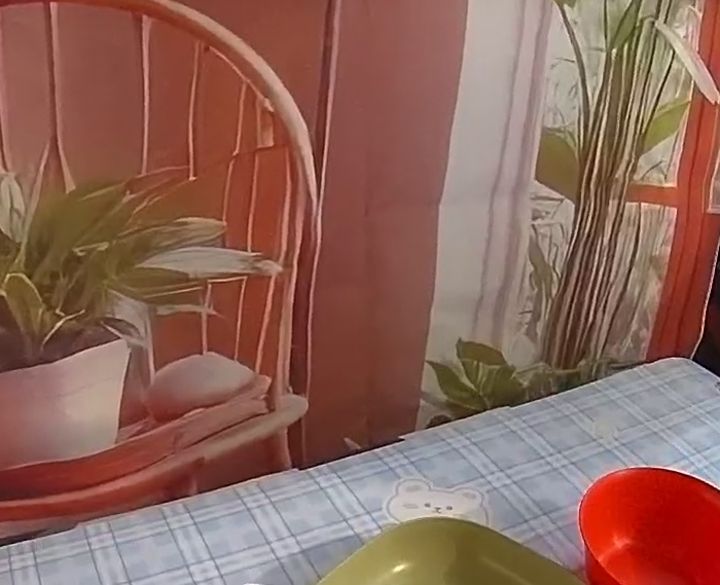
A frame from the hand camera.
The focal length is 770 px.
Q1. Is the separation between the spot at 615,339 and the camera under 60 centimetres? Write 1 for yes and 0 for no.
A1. 0

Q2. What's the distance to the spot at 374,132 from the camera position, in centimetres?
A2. 55.8 centimetres

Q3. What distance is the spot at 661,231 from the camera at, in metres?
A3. 0.750 metres

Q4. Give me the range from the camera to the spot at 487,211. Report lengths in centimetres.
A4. 64.7 centimetres

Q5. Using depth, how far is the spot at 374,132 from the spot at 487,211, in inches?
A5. 5.5 inches

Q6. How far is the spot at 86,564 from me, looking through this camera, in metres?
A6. 0.419 metres

